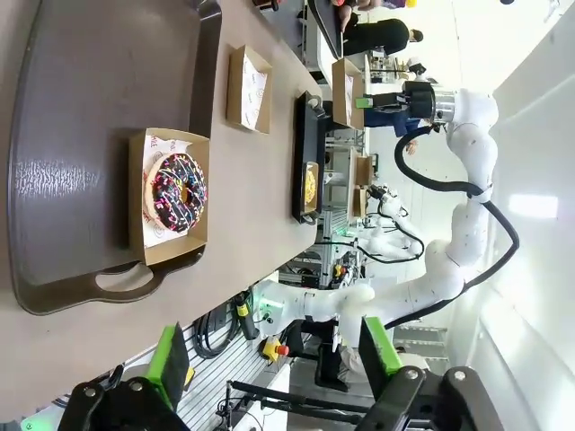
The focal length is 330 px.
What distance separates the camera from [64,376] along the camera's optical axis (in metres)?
0.242

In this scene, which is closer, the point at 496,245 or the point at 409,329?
the point at 496,245

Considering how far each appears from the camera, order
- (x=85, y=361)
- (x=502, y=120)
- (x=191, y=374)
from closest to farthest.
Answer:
(x=85, y=361) < (x=191, y=374) < (x=502, y=120)

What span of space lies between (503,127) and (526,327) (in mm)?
2111

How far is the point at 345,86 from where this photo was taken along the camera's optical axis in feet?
1.992

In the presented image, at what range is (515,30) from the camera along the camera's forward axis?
3.121m

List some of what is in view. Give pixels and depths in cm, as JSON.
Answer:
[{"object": "sprinkled chocolate donut", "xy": [178, 191], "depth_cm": 35.1}]

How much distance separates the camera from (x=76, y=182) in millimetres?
259

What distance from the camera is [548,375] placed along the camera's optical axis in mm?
1584

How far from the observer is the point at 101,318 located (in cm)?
29.8

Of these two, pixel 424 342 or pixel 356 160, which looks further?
pixel 424 342

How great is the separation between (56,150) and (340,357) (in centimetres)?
331.1

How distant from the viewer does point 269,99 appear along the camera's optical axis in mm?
641

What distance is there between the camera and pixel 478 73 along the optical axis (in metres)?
3.535

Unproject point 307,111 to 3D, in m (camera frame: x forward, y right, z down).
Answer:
(0.946, 0.063, -0.327)

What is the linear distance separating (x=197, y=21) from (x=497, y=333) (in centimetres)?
363.0

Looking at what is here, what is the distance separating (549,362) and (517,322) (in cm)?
75.8

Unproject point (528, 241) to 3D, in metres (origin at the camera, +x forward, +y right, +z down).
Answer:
(2.347, 2.168, 0.198)
